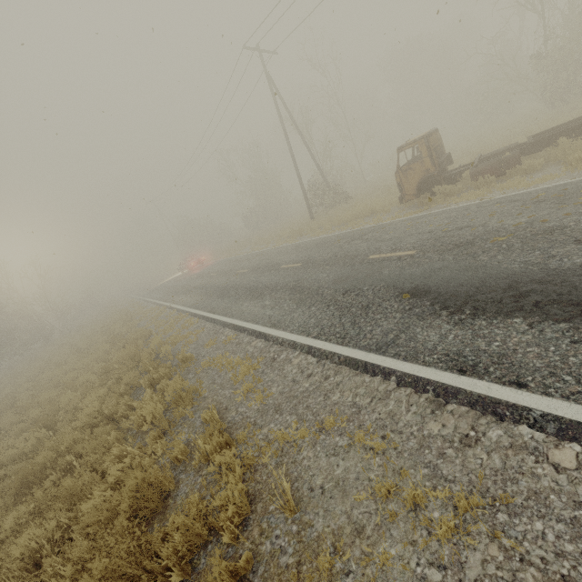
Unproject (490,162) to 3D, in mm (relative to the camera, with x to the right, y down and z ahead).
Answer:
(7218, -4653, 10523)

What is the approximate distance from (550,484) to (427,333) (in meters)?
2.27

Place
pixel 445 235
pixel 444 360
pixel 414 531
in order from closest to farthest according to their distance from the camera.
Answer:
pixel 414 531, pixel 444 360, pixel 445 235

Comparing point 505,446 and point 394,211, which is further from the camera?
point 394,211

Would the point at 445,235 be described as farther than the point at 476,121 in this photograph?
No

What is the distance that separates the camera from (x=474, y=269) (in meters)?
5.33

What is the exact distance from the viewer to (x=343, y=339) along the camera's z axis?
5.43 meters

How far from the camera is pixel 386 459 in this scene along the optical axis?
3201 mm

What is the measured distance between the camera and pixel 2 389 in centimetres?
1766

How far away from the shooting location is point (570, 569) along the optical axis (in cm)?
195

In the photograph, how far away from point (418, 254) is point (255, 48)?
65.2 ft

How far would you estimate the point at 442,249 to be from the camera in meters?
6.70

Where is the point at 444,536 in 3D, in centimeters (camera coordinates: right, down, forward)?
(125, 200, 237)

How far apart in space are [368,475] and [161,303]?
19.9 metres

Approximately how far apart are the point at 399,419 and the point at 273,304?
581 cm

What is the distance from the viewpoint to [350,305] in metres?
6.45

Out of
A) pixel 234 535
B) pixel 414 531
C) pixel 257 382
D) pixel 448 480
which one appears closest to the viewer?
pixel 414 531

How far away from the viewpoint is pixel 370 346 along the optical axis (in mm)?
4852

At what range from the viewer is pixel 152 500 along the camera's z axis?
4215mm

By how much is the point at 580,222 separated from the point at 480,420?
4.50m

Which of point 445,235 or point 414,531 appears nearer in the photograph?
point 414,531

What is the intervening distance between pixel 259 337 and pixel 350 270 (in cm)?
318
